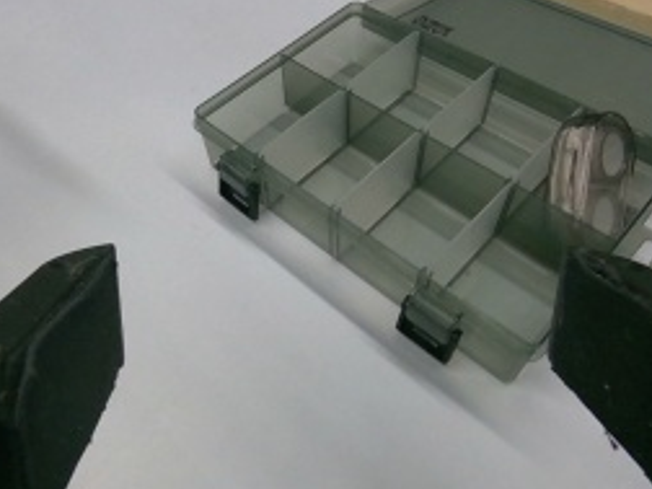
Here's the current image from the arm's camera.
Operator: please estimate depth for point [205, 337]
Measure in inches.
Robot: Looks like 10.1 in.
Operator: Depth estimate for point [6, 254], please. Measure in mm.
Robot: 282 mm, roughly.
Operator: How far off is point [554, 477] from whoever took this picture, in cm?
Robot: About 22.2 cm from the camera.
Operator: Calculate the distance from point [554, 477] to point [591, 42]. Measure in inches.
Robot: Around 10.6 in.
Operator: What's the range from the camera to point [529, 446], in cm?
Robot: 22.8 cm or so.
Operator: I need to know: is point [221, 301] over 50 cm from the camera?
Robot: no
